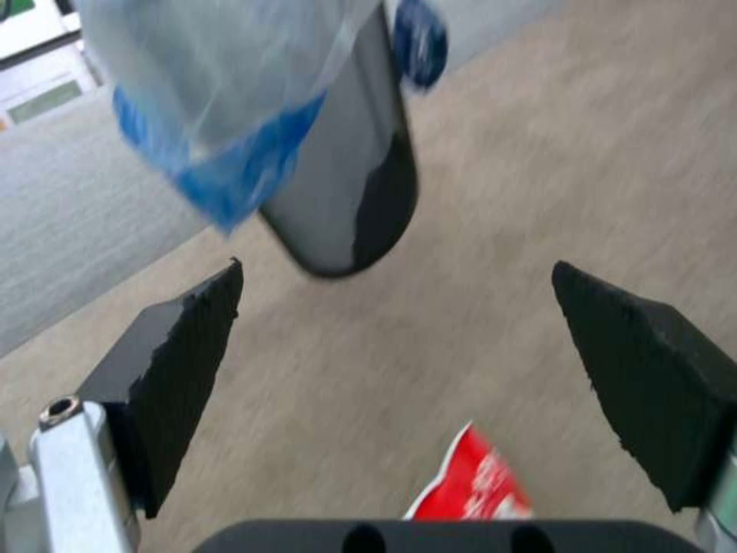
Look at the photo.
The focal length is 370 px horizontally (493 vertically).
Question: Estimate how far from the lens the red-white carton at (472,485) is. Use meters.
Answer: It's roughly 0.298 m from the lens.

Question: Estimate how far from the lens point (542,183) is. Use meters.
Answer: It's roughly 0.567 m from the lens.

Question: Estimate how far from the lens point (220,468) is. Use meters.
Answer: It's roughly 0.408 m from the lens.

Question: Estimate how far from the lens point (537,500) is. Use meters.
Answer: It's roughly 0.308 m from the lens.

